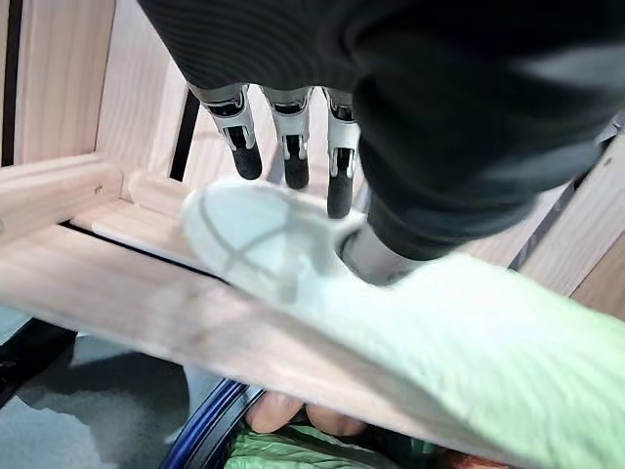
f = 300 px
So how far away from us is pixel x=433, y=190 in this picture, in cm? It's about 5.8 cm away.
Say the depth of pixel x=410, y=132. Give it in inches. 2.1 in.
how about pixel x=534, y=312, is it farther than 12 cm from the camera yes
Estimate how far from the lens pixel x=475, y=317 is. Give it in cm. It's about 19.3 cm away.
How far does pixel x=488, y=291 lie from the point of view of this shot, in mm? 226 mm from the camera.
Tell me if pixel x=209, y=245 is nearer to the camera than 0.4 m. yes
